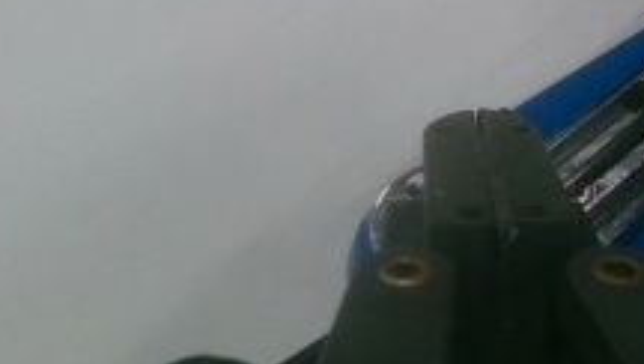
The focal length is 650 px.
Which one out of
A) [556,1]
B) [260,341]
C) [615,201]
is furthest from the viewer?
[556,1]

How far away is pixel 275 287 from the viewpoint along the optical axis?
0.138 metres

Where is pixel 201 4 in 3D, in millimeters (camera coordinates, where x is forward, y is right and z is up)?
(196, -36, 53)

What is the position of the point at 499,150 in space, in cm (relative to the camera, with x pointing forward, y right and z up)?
(9.1, 2.6, 0.5)

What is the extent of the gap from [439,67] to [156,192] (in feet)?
0.259

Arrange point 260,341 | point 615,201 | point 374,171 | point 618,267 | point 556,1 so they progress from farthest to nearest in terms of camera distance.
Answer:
point 556,1 > point 374,171 > point 260,341 > point 615,201 > point 618,267

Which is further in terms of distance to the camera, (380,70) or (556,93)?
(380,70)

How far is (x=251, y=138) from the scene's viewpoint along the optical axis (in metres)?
0.163

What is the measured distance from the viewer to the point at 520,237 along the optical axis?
7.7 centimetres

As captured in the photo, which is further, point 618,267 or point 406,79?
point 406,79

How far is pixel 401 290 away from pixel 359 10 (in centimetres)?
13.4

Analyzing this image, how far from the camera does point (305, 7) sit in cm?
19.2

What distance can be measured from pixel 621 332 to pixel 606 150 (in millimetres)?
57

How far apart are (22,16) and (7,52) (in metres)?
0.015

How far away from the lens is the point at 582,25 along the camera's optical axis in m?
0.177

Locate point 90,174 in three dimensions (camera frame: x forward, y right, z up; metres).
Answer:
(0.161, -0.054, 0.002)

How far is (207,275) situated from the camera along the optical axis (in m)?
0.142

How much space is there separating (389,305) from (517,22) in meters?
0.136

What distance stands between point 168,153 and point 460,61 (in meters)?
0.080

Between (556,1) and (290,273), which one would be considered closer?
(290,273)

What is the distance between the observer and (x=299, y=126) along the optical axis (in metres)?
0.164

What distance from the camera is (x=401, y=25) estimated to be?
0.183 m

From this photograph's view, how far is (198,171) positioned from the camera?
0.159 meters
